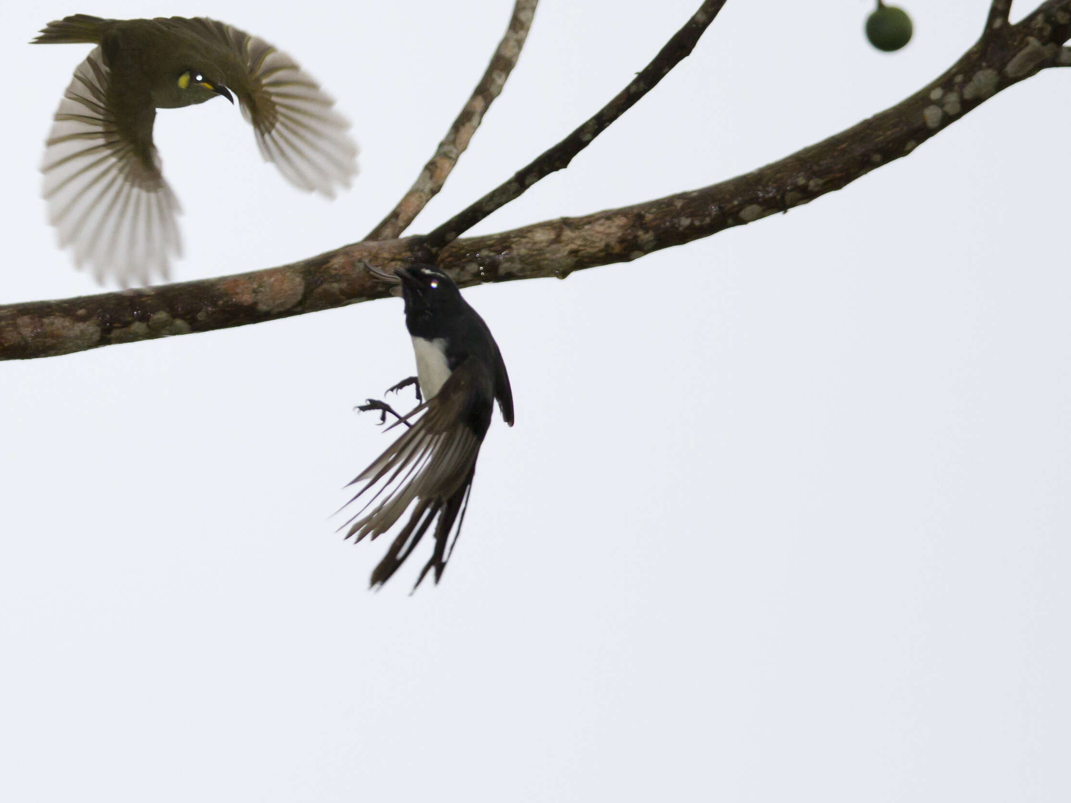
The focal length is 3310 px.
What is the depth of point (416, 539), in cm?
127.9
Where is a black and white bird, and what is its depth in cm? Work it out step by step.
Pixel: (434, 429)
Opposite edges: (382, 584), (457, 286)
Apparent size = sqrt((457 - 382)^2 + (584 - 286)^2) = 307 px
Physical size ≈ 12.0 cm
Distance from the camera = focal length * physical size / apparent size = 3310 * 12.0 / 307 = 129.4 cm
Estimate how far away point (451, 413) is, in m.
1.29
